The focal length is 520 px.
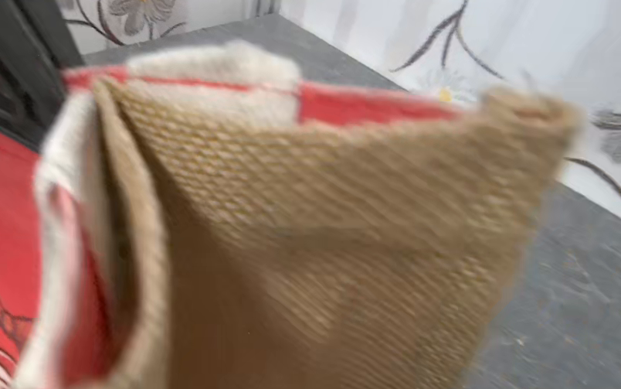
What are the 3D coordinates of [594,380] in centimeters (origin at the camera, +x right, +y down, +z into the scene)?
(17.2, 11.3, 40.4)

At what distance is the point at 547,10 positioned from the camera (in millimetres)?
592

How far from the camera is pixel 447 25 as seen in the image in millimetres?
662

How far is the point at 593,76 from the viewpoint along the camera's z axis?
580mm

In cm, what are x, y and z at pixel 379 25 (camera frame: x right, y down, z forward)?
(7.6, -20.0, 72.3)

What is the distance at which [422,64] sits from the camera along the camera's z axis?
0.693 metres

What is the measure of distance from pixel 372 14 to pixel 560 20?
0.703 feet

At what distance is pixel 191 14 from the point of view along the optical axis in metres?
0.746

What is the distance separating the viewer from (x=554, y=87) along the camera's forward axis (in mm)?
604

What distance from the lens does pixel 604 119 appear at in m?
0.582

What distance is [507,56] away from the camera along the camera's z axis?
62.7cm

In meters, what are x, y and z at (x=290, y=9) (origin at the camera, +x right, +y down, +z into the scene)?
(-0.037, -0.257, 0.812)

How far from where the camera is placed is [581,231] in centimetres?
52.8
